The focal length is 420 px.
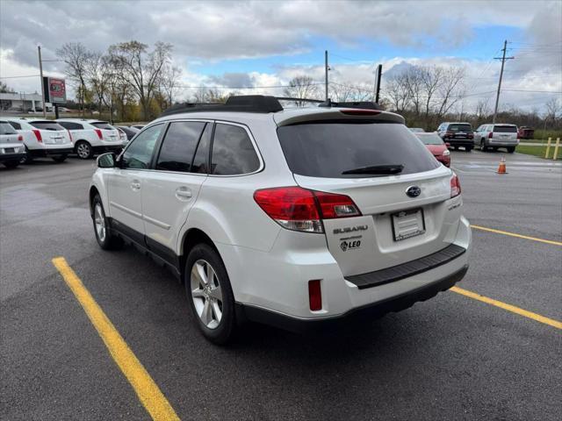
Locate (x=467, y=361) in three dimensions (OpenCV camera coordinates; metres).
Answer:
(1.34, 1.08, 2.97)

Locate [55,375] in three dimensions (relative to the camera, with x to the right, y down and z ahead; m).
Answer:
(-1.52, 1.12, 2.81)

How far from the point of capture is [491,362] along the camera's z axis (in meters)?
2.96

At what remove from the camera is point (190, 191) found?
126 inches

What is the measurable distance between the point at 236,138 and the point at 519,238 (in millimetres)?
5149

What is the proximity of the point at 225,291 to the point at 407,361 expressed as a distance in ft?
4.59

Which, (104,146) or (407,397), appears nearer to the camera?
(407,397)

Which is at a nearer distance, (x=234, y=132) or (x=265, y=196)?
(x=265, y=196)

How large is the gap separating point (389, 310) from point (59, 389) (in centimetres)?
218

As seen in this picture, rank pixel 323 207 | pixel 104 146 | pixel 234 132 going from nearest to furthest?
pixel 323 207, pixel 234 132, pixel 104 146

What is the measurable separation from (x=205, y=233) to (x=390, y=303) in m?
1.38

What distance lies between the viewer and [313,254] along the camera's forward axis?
2.41 metres

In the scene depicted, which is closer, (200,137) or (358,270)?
(358,270)

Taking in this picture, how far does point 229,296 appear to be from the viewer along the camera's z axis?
284cm

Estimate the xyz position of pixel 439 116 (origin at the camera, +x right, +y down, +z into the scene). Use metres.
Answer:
(23.70, -14.12, 62.12)

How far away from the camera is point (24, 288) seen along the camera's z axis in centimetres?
428

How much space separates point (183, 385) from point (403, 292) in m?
1.56

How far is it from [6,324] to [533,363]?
13.7 feet

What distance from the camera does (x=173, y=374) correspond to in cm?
283

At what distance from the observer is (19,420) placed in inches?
94.3

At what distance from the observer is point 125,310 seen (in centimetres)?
378

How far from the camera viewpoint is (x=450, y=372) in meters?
2.86

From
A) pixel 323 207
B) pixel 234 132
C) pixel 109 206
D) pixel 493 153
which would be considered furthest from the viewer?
pixel 493 153
